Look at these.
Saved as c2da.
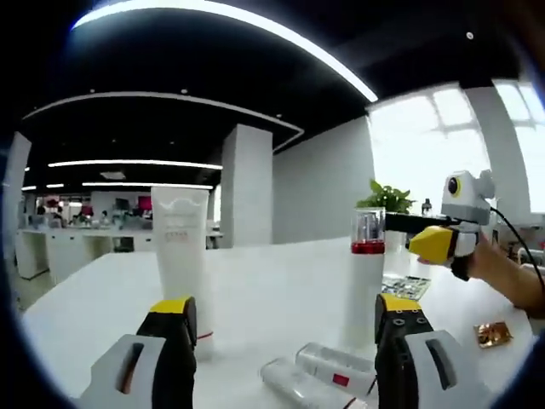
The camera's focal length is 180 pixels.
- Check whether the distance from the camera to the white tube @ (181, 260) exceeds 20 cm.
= No
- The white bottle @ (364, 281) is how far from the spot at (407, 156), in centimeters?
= 255.5
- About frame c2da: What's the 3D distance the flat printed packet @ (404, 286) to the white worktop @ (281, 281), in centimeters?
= 30.4
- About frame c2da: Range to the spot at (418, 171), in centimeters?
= 181.7
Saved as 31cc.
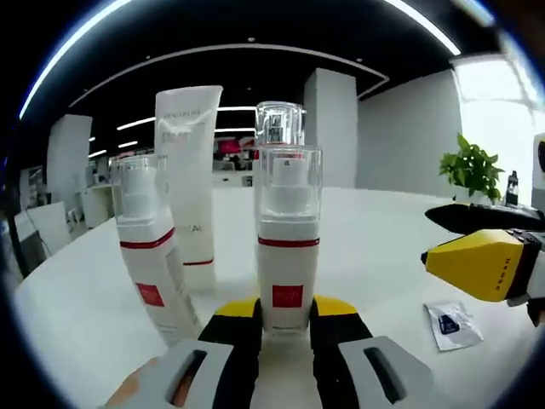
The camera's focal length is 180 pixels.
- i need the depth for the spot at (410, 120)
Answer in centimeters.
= 199.3
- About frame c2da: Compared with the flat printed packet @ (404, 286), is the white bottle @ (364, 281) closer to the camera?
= Yes
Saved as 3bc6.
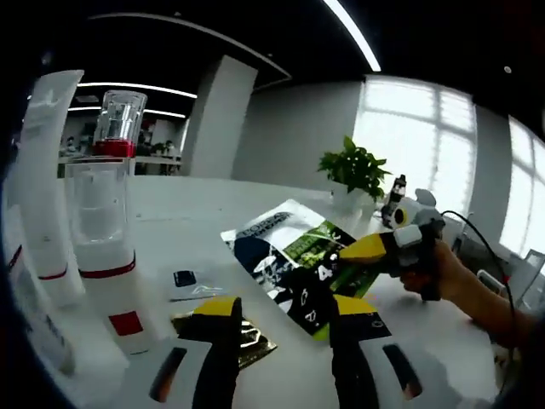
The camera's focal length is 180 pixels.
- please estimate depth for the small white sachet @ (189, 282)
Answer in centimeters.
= 15.9
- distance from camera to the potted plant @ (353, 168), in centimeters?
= 79.8
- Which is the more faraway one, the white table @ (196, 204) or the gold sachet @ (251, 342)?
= white table
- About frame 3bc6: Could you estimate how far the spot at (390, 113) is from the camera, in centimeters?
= 181.7
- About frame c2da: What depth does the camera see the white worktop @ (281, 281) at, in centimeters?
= 44.3
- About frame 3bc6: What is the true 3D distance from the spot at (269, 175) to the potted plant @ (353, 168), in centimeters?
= 250.4
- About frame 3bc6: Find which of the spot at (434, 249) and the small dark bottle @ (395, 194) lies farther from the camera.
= small dark bottle @ (395, 194)
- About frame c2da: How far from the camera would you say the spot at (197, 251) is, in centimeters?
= 16.1
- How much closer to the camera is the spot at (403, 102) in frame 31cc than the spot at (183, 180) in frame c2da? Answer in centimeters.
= 264.1
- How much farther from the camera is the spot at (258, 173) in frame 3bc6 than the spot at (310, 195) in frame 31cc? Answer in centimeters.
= 329.4
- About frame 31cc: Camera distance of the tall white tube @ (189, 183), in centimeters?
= 12.9
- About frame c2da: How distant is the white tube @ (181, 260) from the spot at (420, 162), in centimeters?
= 262.8
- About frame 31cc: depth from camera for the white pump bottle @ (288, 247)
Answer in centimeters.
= 7.9
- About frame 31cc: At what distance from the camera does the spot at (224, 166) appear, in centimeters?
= 393.4
